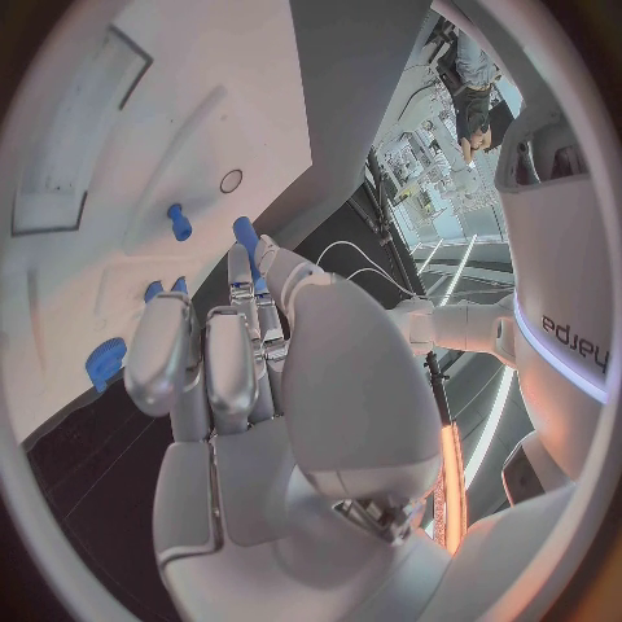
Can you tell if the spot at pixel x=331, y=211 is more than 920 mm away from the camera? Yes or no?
No

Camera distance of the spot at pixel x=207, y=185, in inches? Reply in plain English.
Along the camera's viewing axis, the spot at pixel x=207, y=185 is 4.3 in out.

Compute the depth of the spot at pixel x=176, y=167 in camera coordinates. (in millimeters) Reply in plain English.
In camera coordinates, the spot at pixel x=176, y=167 has a depth of 75 mm.

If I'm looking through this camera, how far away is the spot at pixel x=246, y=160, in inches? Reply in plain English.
The spot at pixel x=246, y=160 is at a depth of 4.6 in.

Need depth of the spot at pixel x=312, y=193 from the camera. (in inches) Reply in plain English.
The range from the camera to the spot at pixel x=312, y=193 is 11.9 in.

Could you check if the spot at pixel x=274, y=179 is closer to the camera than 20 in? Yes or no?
Yes

